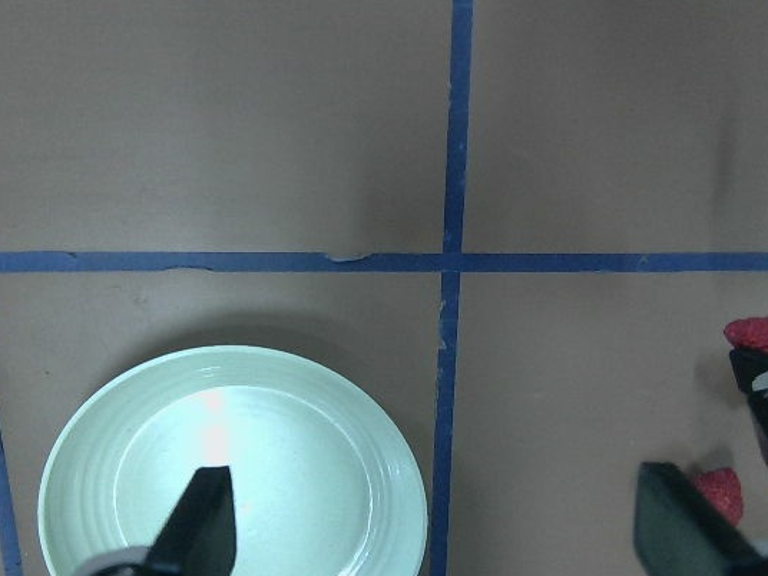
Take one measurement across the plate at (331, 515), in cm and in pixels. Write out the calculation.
Physical size: about 19.4 cm
Edges: (65, 429), (420, 564)
Size in the image = sqrt((420 - 65)^2 + (564 - 429)^2) = 380 px
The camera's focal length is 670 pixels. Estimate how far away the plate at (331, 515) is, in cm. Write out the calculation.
Depth = focal length * physical size / size in the image = 670 * 19.4 / 380 = 34.2 cm
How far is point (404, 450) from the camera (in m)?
0.34
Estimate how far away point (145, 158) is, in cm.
31.9
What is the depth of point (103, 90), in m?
0.31
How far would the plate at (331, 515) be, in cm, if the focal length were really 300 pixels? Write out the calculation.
Depth = focal length * physical size / size in the image = 300 * 19.4 / 380 = 15.3 cm
